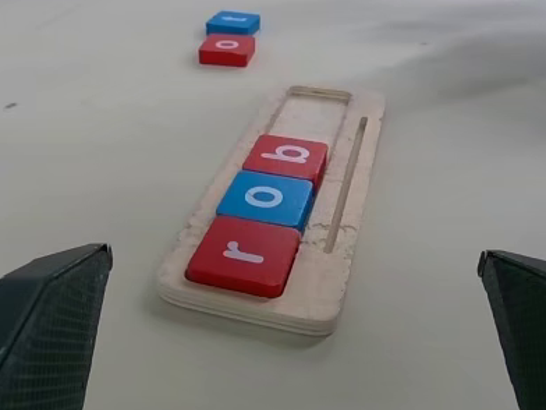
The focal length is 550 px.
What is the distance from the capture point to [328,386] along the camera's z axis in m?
0.157

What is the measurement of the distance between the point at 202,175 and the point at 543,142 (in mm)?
174

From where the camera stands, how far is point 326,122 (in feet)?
0.961

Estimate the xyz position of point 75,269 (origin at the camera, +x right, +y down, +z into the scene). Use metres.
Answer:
(-0.030, 0.010, 0.083)

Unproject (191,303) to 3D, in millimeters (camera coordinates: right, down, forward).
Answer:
(-27, 33, 182)

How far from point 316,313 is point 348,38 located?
10.59 inches

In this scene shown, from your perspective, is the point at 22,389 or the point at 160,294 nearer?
the point at 22,389

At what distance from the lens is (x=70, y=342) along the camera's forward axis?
0.260 feet

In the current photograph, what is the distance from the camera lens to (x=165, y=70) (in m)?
0.352

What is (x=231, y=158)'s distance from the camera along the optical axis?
0.252 m

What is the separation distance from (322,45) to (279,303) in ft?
0.815

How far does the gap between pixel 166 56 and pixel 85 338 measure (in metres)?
0.310

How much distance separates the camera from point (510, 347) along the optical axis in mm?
92

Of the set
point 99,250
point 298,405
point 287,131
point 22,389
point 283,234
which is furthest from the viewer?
point 287,131

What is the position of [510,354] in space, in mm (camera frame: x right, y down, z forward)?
(40, 26, 93)

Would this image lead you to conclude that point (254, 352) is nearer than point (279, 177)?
Yes

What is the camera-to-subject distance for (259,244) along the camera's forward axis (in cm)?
19.5

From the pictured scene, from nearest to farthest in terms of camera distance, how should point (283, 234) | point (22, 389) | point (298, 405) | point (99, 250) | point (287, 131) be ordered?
point (22, 389)
point (99, 250)
point (298, 405)
point (283, 234)
point (287, 131)

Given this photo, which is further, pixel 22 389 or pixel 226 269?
pixel 226 269

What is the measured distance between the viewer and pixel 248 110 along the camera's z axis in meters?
0.303

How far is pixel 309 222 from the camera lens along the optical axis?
21.4 cm

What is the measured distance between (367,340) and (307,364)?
0.072 ft

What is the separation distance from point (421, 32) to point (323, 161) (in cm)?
21.4
